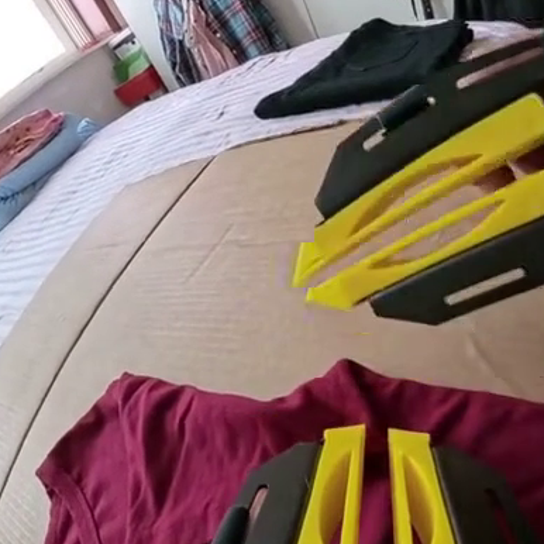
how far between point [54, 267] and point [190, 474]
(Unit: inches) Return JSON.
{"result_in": 34}
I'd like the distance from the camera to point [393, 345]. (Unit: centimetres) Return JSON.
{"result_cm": 30}
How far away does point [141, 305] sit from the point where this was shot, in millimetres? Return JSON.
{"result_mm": 554}
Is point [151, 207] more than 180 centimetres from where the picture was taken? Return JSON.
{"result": false}
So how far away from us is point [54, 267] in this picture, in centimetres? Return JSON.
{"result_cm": 98}
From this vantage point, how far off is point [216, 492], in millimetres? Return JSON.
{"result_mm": 268}
